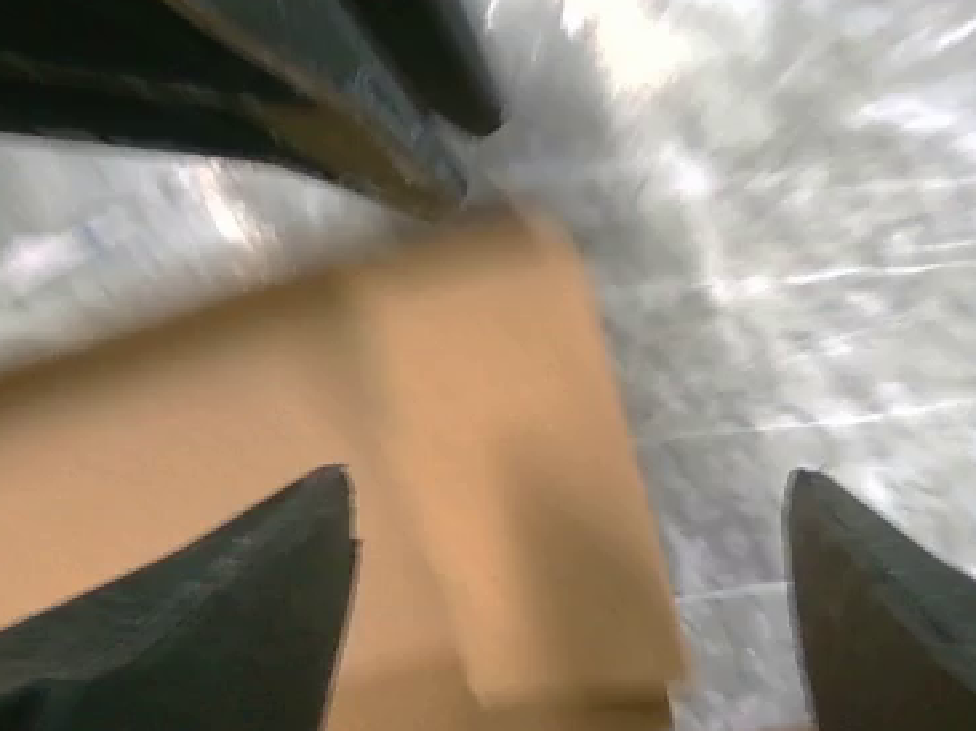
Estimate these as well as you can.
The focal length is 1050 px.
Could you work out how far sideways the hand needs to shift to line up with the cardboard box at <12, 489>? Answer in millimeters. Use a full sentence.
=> To line the gripper up with the cardboard box at <12, 489>, it needs to move 137 millimeters left.
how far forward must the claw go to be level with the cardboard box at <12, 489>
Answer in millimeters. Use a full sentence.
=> In the gripper's forward direction, the gap from the tips to the cardboard box at <12, 489> measures 55 millimeters.
